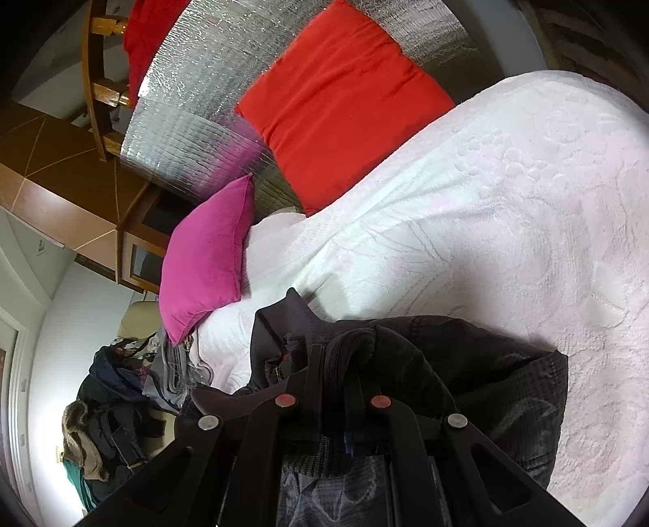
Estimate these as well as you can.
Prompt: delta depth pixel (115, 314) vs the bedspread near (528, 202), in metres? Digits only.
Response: 2.657

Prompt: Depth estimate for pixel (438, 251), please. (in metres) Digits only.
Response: 0.235

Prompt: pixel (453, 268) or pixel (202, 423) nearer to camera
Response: pixel (202, 423)

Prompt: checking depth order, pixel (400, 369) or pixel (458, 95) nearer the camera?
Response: pixel (400, 369)

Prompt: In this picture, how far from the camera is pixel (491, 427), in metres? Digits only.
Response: 0.108

